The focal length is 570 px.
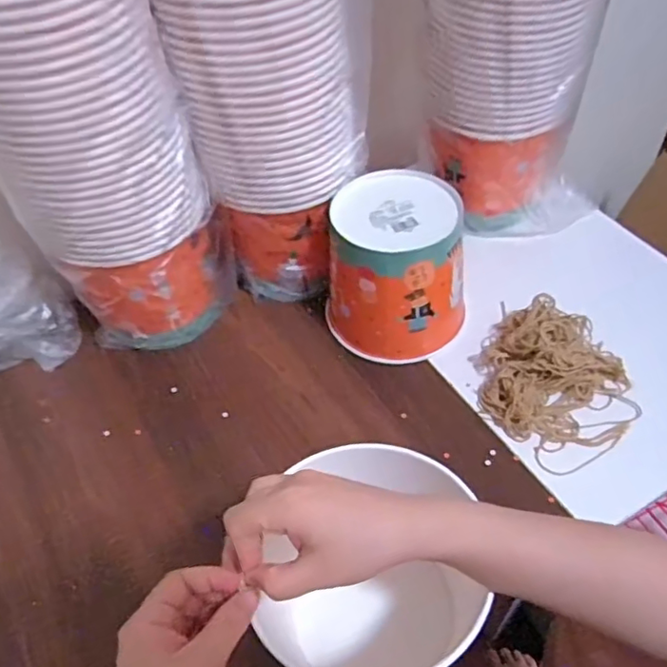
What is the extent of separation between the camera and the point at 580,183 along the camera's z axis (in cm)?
130.8

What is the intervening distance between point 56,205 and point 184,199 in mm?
107

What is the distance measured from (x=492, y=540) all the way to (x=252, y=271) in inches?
18.33

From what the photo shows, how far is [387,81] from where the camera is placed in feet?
2.756

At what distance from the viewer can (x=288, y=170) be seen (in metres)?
0.587

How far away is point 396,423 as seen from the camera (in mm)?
571

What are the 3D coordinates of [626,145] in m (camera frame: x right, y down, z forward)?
(0.604, -0.366, 1.217)

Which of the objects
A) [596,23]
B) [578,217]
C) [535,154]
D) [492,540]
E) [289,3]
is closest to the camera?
[492,540]

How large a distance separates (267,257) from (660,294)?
52.7 cm

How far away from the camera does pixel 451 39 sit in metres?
0.627

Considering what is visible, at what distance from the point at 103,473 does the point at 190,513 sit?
0.340ft

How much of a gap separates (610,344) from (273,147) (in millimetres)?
607

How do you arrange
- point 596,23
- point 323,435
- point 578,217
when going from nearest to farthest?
point 323,435
point 596,23
point 578,217

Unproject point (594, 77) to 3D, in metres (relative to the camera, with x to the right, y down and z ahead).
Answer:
(0.555, -0.515, 1.286)

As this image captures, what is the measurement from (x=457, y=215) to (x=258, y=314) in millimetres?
255

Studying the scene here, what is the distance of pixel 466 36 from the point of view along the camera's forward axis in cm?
61.1

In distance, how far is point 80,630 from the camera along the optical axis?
1.492 ft

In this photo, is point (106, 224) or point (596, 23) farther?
point (596, 23)

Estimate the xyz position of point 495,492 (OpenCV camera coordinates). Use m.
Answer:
(0.154, 0.154, 0.510)

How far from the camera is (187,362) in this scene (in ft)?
2.161

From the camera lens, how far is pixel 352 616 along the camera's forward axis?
1.404 ft

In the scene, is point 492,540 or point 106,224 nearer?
point 492,540
